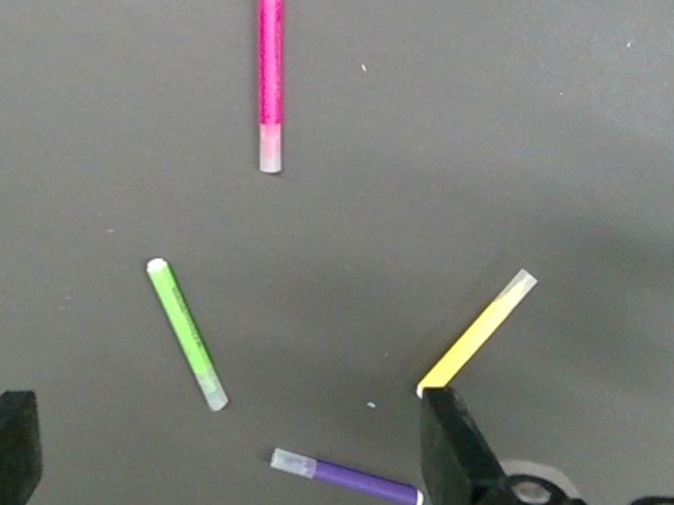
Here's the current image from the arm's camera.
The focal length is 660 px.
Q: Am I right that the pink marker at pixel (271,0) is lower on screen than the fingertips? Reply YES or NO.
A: NO
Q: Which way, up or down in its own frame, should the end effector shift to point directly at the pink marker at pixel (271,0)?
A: up
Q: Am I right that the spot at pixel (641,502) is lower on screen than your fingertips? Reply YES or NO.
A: YES
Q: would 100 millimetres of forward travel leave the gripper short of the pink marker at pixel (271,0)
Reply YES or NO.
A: YES
